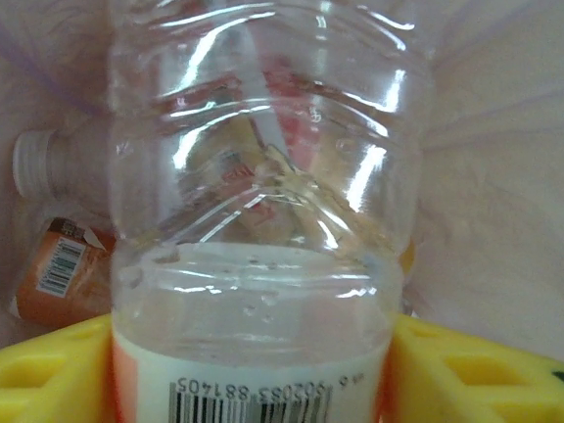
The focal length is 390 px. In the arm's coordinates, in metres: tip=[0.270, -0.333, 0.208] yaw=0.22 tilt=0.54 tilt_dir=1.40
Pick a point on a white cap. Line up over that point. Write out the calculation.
White cap: pixel (30, 172)
Spot straight below the gripper: (251, 334)
Error right in the picture ≈ -0.090 m
Error up in the picture ≈ 0.051 m
Picture right, in the arm's axes = (cos(yaw), sin(yaw)) = (cos(0.22), sin(0.22)) = (0.976, 0.218)
Picture up, in the arm's axes = (-sin(yaw), cos(yaw)) = (-0.218, 0.976)
Move = error right · picture right + error up · picture up = -0.090 · (0.976, 0.218) + 0.051 · (-0.218, 0.976) = (-0.099, 0.030) m
Goal = tip + move = (0.270, -0.333) + (-0.099, 0.030) = (0.171, -0.303) m
Distance to move = √((-0.099)² + 0.030²) = 0.103 m
Already lined up (within 0.02 m)? 0.103 ≥ 0.02, so no
